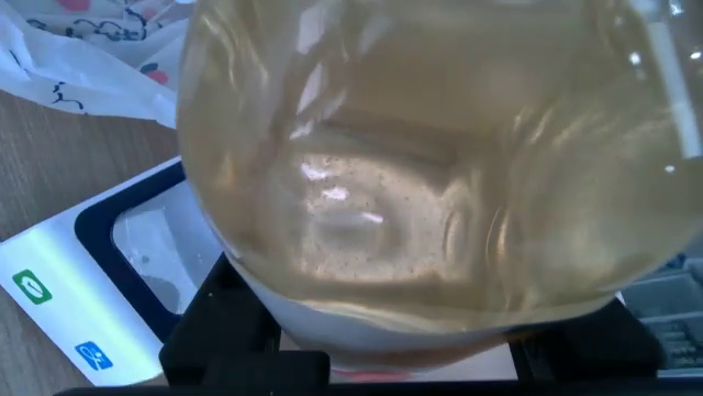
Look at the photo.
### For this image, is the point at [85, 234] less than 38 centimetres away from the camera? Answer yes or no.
yes

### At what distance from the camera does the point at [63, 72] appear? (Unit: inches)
7.0 inches

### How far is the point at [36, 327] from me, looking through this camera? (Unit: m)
0.195 metres

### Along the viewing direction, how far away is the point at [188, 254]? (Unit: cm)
20.2 centimetres

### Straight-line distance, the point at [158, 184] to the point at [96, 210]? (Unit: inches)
1.3 inches

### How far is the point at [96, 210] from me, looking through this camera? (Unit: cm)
17.9 centimetres

